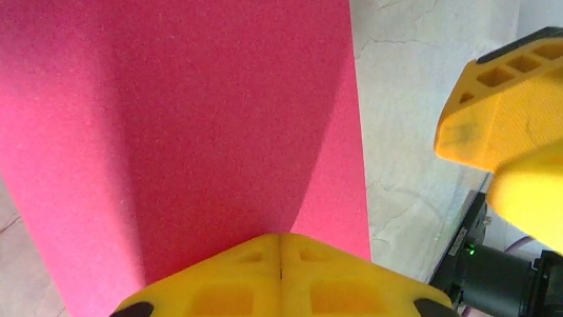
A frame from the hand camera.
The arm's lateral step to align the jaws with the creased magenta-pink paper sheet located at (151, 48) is 2.2 cm left.
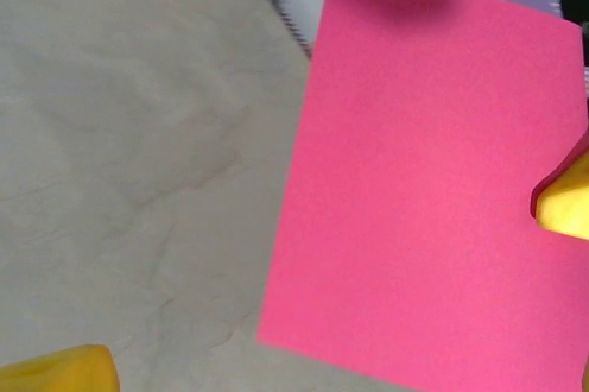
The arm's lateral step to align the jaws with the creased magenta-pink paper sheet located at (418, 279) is 3.1 cm right.
